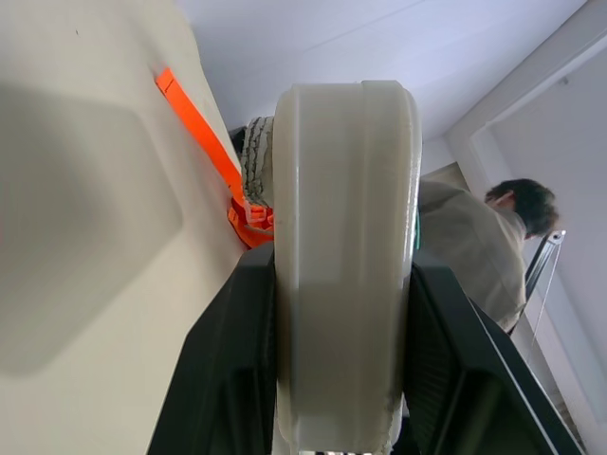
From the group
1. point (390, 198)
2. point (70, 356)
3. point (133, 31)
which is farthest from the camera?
point (133, 31)

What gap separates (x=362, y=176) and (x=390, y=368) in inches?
1.57

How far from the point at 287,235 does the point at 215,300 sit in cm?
1.8

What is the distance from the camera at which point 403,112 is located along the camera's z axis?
73mm

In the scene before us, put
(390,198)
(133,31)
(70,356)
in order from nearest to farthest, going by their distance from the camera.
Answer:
(390,198) < (70,356) < (133,31)

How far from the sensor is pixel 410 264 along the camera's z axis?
0.243ft

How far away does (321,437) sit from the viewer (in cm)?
8.3

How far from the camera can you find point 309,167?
2.89 inches

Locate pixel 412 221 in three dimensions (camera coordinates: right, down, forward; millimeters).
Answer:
(21, -1, 73)

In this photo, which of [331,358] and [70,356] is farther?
[70,356]

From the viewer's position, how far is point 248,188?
0.09m

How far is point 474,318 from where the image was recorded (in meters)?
0.07

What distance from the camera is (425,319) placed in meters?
0.07

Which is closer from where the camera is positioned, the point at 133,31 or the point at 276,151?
the point at 276,151

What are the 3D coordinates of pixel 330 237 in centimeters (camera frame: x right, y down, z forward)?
(0.5, 0.2, 7.3)

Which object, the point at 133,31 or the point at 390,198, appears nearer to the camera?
the point at 390,198

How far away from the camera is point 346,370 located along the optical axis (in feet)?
0.25

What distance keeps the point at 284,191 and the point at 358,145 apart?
17 mm

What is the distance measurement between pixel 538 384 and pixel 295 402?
4.6cm

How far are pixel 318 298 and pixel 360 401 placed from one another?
0.03 meters

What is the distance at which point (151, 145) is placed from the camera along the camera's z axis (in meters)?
0.34

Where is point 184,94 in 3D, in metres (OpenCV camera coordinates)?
(-0.141, -0.160, 0.443)
